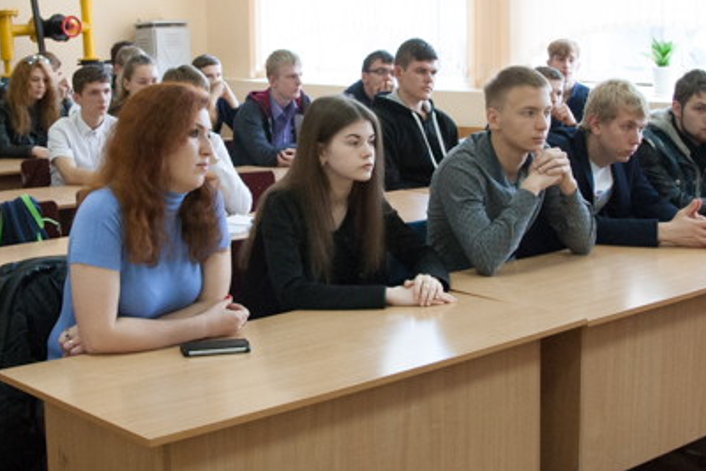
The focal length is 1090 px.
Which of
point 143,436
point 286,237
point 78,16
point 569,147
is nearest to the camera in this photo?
point 143,436

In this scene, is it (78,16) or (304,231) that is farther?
(78,16)

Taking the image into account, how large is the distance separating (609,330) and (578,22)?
457cm

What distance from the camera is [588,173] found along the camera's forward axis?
366cm

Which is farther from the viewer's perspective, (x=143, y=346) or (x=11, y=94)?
(x=11, y=94)

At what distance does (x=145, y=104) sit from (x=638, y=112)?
174cm

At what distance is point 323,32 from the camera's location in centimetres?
900

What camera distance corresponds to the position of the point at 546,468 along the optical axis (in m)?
2.89

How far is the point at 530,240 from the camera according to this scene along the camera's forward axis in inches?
141

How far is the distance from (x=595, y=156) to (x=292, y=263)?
4.35 feet

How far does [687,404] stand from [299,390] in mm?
1461

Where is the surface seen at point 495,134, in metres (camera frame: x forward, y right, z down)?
(3.22, 0.42, -0.30)

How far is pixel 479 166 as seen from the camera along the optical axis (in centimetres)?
317

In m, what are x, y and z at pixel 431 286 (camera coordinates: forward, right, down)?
(2.85, 0.20, 0.13)

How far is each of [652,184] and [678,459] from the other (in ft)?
3.11

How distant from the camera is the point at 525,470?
2.71 meters

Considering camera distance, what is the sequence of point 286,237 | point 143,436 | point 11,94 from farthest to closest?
1. point 11,94
2. point 286,237
3. point 143,436

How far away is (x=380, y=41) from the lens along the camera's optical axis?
8554mm

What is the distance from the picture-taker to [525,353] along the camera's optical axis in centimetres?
265

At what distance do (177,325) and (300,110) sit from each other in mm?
4300

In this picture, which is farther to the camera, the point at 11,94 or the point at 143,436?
the point at 11,94

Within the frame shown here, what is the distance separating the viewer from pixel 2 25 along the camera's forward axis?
26.7ft

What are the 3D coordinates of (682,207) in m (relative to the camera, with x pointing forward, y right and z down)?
(3.98, 1.19, -0.10)
